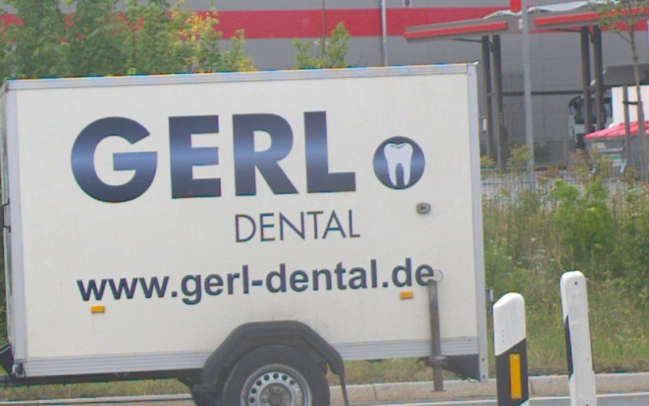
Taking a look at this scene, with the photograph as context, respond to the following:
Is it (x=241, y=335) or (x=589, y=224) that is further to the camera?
(x=589, y=224)

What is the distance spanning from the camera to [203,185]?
48.7 feet

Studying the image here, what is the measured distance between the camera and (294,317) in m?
14.9

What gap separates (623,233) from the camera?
32306 mm

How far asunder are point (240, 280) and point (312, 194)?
0.61 m

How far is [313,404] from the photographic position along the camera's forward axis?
14773mm

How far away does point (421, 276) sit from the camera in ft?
49.3

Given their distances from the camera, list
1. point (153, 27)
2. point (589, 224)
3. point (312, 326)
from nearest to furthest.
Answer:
point (312, 326) → point (153, 27) → point (589, 224)

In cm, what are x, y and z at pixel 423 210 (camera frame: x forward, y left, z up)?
(1503, -54, -4)

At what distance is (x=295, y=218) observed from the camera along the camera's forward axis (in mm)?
14926

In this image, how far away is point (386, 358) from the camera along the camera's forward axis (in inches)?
589

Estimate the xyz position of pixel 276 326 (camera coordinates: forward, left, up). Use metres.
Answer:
(14.90, 0.26, -0.67)

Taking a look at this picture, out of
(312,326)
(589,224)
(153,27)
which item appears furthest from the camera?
(589,224)

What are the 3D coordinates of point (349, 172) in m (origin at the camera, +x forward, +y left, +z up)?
(14.96, -0.14, 0.17)

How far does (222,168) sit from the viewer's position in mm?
14896

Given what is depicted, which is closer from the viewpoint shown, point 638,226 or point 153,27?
point 153,27

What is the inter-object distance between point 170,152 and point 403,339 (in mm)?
1641

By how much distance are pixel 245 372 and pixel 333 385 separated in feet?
3.20

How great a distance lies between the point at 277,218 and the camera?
1490 centimetres

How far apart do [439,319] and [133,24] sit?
641 inches

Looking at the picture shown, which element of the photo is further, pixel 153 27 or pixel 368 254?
pixel 153 27

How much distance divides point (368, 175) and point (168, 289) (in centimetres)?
126

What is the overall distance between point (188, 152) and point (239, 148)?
0.28 meters
